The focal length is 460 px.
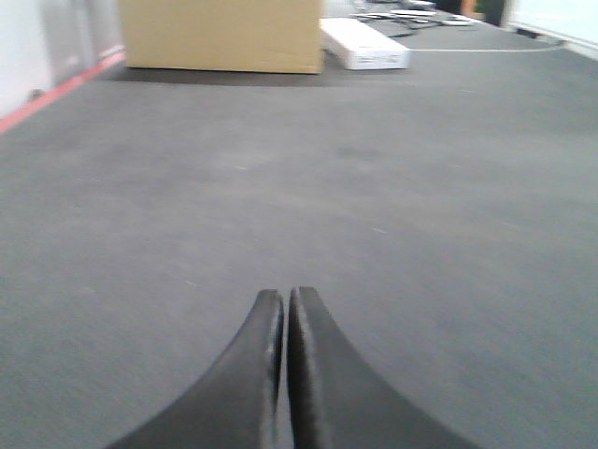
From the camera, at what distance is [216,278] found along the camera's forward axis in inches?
15.41

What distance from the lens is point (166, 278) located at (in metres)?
0.39

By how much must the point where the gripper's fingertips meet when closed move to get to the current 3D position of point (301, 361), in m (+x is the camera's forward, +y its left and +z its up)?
(-0.026, -0.002, -0.002)

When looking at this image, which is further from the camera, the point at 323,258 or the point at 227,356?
the point at 323,258

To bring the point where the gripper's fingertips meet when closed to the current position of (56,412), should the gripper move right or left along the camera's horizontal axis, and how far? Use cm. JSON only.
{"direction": "left", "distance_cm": 13.8}

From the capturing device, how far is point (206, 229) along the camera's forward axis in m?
0.46

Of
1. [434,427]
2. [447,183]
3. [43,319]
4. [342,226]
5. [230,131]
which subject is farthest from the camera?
[230,131]

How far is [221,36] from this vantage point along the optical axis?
103.9cm

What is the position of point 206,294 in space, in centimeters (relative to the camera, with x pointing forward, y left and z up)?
(37.3, 6.7, -7.2)

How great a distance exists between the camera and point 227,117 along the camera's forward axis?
0.78 metres

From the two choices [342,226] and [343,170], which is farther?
[343,170]

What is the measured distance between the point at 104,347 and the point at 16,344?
62 millimetres

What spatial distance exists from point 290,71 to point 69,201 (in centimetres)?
68.4

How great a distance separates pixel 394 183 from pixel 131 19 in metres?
0.77

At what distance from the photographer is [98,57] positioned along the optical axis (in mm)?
1207

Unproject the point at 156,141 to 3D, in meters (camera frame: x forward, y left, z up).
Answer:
(0.674, 0.193, 0.091)

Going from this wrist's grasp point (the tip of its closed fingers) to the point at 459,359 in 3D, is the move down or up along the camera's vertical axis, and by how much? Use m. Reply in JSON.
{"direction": "down", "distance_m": 0.076}

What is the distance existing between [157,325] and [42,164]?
0.36 meters

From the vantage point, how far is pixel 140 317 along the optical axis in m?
0.35

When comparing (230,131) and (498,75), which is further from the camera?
(498,75)

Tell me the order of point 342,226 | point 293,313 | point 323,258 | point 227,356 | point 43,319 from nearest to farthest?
point 227,356 → point 293,313 → point 43,319 → point 323,258 → point 342,226

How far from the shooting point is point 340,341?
0.09m

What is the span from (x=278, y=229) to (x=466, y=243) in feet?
0.59

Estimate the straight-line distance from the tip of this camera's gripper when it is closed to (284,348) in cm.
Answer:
3.5

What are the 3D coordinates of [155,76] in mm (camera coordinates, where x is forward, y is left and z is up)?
(1029, 296, 283)

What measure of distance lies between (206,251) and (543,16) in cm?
163.7

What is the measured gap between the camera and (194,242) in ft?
1.44
